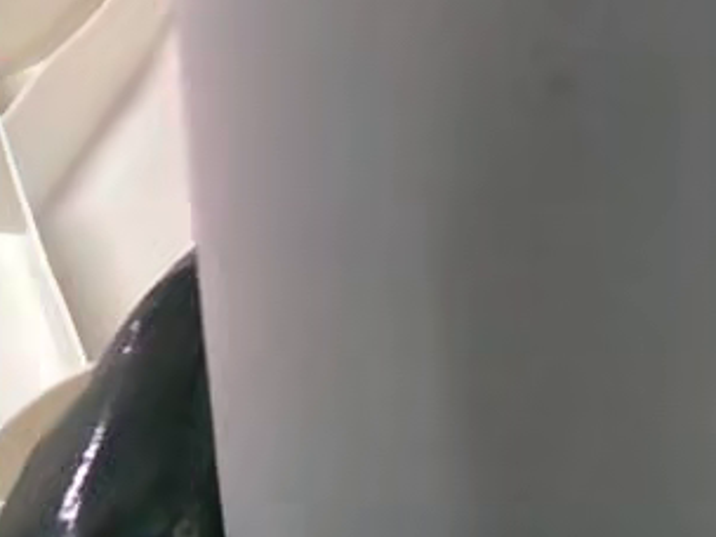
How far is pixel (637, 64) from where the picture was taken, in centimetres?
About 4.7 centimetres from the camera.
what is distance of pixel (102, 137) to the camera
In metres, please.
I'd estimate 0.333 metres.
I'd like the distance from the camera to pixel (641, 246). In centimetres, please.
About 5.2 centimetres from the camera.
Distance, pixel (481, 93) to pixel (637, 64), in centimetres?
Just about 0.8 centimetres.
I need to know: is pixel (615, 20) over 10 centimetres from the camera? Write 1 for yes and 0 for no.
0
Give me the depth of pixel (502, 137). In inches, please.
Roughly 2.0 inches from the viewpoint.
